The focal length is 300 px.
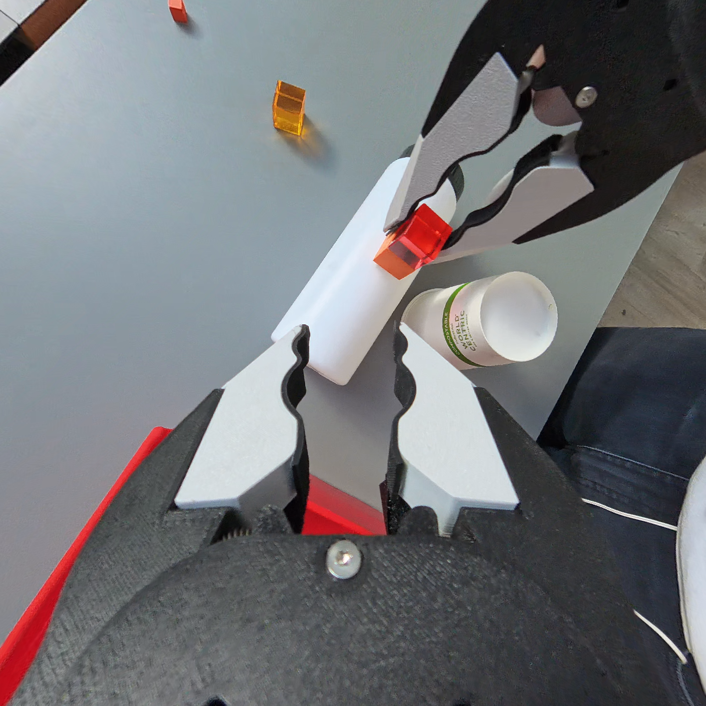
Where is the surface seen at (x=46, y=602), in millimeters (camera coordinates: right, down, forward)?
(-156, 128, 151)

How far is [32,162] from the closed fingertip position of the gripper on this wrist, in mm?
303

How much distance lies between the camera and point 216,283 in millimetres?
264

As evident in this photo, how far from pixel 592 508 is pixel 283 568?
0.355m

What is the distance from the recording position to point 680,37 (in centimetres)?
9.0

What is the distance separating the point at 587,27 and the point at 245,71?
29.3 centimetres

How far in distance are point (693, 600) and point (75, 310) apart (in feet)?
1.677

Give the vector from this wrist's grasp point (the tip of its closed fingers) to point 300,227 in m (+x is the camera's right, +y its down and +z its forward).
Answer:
(-0.049, -0.104, 0.128)

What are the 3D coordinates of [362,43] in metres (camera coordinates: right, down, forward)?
(0.010, -0.311, 0.298)

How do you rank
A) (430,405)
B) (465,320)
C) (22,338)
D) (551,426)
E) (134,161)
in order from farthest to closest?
(551,426) > (134,161) > (22,338) > (465,320) > (430,405)

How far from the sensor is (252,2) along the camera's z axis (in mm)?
276

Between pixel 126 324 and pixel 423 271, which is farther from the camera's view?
pixel 423 271

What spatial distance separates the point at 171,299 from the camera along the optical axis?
255mm

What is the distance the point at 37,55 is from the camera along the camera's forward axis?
24.0 centimetres

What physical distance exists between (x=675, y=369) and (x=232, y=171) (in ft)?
1.492

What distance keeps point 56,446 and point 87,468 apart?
2.9cm

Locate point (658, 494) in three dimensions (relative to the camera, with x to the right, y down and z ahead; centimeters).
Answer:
(25.5, 11.8, 24.8)

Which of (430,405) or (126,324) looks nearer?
(430,405)

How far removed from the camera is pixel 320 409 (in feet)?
0.919

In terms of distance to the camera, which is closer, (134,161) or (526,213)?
(526,213)

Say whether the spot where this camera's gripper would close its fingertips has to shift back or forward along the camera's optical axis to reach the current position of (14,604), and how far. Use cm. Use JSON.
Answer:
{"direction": "forward", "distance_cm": 7.3}

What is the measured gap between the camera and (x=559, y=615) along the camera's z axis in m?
0.044

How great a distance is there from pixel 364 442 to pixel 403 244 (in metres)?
0.188

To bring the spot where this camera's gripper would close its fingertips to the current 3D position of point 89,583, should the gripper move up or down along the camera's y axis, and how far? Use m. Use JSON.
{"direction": "down", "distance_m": 0.054}

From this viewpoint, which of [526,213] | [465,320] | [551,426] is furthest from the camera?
[551,426]

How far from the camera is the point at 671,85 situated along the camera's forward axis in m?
0.100

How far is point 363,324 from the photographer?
0.220m
